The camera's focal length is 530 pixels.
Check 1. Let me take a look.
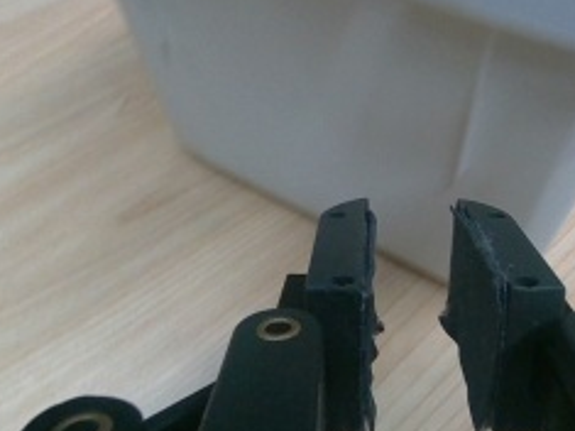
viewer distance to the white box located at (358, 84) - 14.6 cm
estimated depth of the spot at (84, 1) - 32.1 cm
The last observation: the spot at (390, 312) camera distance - 18.6 cm
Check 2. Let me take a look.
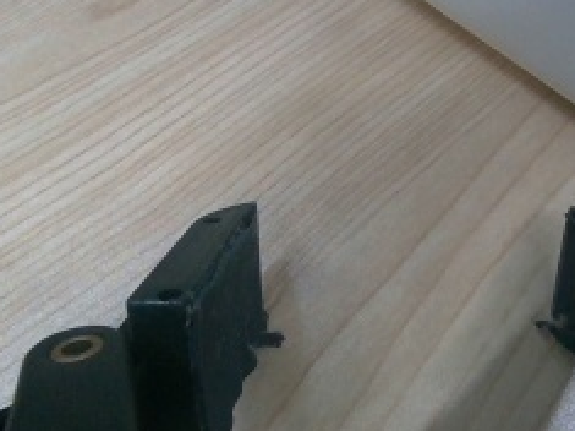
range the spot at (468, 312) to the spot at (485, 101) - 5.3 cm
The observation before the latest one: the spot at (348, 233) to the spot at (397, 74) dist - 6.0 cm
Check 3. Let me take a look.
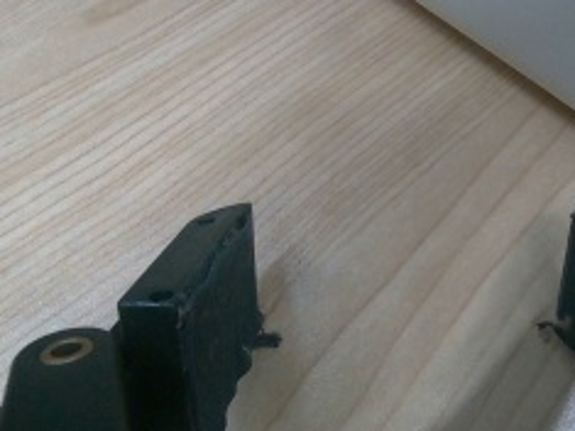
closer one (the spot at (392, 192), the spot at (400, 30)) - The spot at (392, 192)
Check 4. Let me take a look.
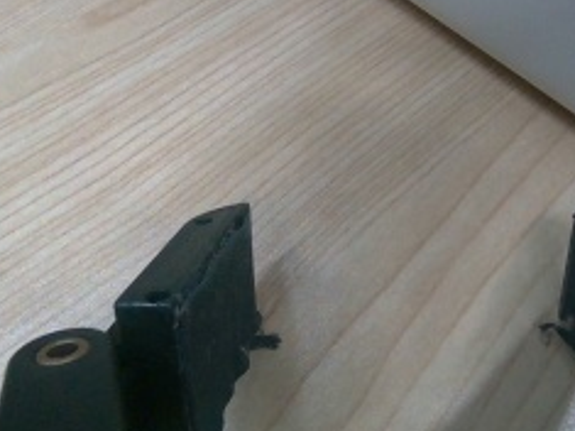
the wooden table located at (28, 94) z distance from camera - 13.9 cm
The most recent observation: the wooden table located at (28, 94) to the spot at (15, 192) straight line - 2.8 cm
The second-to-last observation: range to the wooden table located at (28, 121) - 13.5 cm
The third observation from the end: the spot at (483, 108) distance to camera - 12.2 cm
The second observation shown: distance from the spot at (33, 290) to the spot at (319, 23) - 9.2 cm
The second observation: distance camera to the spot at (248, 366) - 9.0 cm
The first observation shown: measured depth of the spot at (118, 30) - 30.1 cm
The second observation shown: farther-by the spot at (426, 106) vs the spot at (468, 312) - 2.3 cm
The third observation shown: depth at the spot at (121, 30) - 14.6 cm
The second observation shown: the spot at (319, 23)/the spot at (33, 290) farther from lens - The spot at (319, 23)
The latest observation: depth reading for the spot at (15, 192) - 12.6 cm
